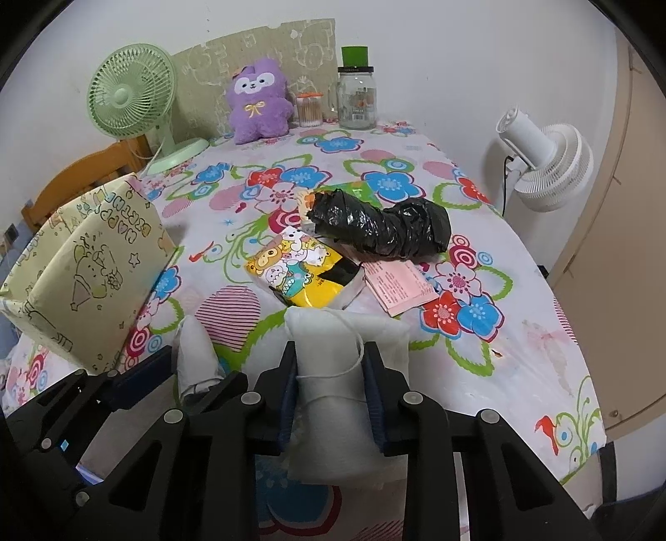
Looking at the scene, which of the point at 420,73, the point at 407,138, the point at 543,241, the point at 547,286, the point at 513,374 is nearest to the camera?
the point at 513,374

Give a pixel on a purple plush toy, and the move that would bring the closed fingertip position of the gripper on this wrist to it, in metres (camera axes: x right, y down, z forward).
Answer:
(260, 102), offset (-0.145, -0.408, 0.282)

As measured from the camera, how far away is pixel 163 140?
42.8cm

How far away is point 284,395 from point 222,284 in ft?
0.46

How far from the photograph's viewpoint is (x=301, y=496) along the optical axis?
0.318ft

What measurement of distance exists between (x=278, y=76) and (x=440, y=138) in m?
0.46

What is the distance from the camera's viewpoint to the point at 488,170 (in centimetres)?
64.1

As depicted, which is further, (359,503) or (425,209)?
(425,209)

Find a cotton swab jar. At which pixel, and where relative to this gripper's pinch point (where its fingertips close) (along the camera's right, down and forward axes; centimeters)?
[309, 108], offset (-5.0, -42.3, 33.6)

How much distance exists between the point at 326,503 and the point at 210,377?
8.8cm

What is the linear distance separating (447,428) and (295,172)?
1.096 feet

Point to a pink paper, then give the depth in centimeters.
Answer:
[399,286], 17.0 centimeters

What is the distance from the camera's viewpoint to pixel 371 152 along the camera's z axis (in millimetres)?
356

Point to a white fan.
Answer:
(545, 162)

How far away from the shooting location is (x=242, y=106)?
414 millimetres

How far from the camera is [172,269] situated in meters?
0.21

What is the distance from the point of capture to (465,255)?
7.85 inches

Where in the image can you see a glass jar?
(356, 97)

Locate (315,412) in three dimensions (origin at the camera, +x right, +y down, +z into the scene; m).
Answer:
(-0.006, 0.052, 0.096)

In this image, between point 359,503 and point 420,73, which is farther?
point 420,73

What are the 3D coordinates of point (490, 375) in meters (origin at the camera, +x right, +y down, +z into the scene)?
(0.099, 0.056, 0.130)

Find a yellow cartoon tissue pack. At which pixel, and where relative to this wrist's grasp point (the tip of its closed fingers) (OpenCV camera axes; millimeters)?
[301, 270], offset (-20, -46, 36)

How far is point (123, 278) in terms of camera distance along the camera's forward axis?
0.16 metres
